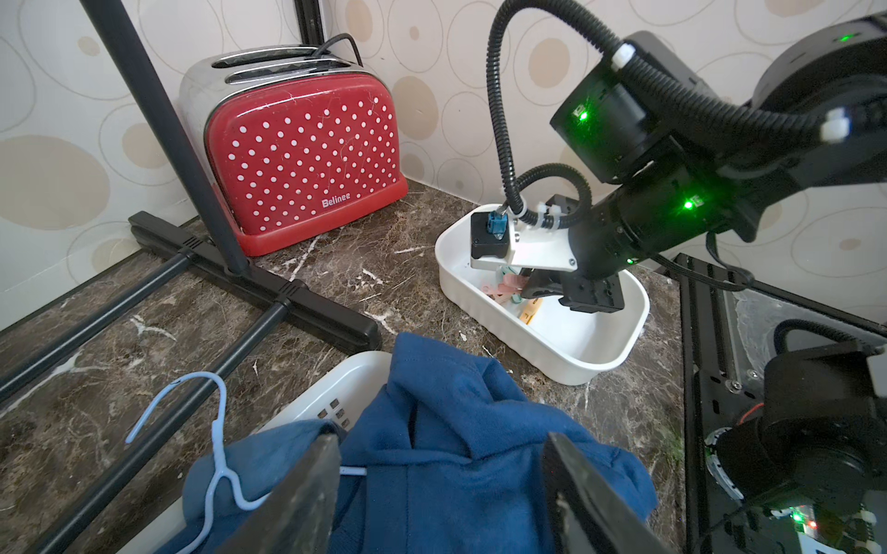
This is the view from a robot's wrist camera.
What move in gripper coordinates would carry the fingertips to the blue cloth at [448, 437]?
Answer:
right 0.2 in; down 2.9 in; forward 2.4 in
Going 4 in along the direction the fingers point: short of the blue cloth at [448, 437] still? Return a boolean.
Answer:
false
